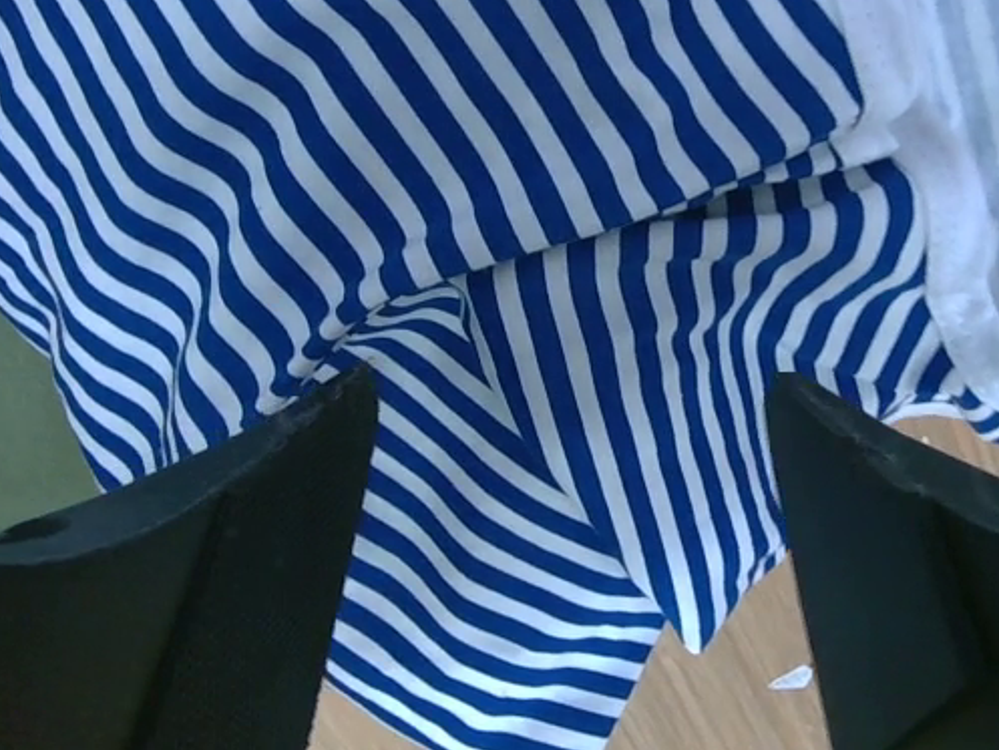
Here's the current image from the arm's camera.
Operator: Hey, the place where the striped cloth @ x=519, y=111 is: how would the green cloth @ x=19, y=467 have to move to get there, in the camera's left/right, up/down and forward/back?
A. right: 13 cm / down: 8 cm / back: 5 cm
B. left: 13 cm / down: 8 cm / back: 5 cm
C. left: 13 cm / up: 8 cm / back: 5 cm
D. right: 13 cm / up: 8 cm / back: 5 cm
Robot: D
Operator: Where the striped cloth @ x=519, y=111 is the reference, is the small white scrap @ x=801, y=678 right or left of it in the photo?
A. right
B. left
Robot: A
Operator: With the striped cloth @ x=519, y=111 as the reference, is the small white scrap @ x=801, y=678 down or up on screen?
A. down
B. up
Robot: A
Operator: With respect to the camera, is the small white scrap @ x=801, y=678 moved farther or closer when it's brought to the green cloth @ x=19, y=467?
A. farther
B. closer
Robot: A
